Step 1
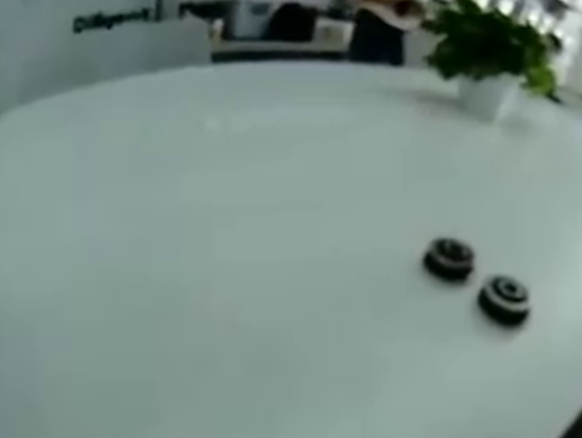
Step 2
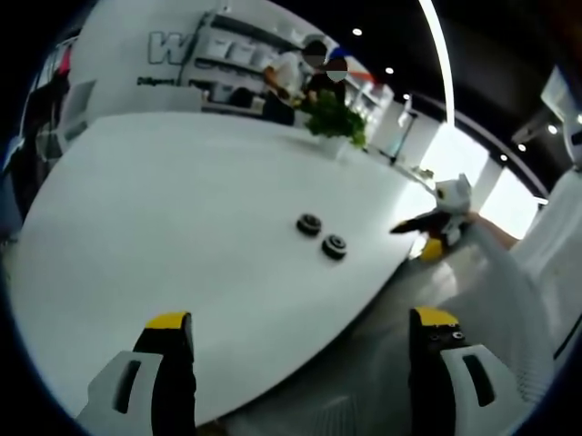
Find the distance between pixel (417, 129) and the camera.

Maybe 409.7 centimeters.

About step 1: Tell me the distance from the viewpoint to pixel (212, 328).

It's 24.0 centimeters away.

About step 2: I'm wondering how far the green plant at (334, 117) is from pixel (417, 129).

About 496.5 centimeters.

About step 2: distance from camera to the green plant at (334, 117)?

Around 80.9 centimeters.

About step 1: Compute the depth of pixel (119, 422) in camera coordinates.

Somewhere near 18.0 centimeters.

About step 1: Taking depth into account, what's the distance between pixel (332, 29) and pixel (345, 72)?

Straight line: 159.1 centimeters.

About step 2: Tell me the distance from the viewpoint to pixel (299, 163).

Looks like 63.0 centimeters.

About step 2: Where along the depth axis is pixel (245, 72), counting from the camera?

Roughly 202.6 centimeters.

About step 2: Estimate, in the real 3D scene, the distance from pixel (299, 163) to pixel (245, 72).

Around 247.4 centimeters.

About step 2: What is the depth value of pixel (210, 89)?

I'd estimate 171.5 centimeters.

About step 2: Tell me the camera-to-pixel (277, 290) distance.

Depth: 21.4 centimeters.

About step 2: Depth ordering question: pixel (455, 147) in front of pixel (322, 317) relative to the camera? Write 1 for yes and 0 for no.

0

